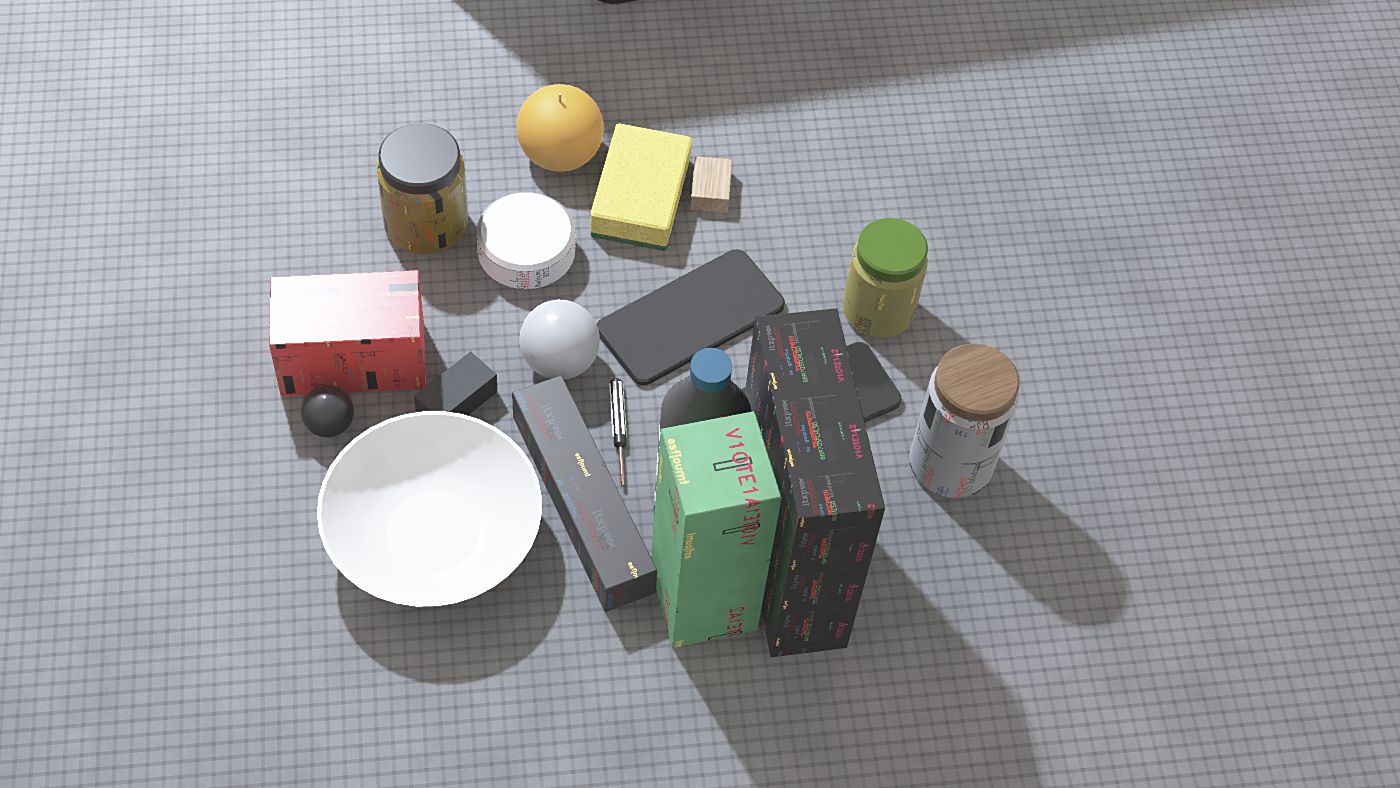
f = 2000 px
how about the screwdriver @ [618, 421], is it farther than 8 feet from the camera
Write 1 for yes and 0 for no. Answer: 0
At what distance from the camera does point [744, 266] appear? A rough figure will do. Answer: Its depth is about 6 feet.
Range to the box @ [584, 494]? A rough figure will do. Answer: It's 5 feet away.
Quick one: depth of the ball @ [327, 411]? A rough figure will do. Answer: 5 feet.
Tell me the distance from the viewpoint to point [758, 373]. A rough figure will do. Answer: Maybe 5 feet.
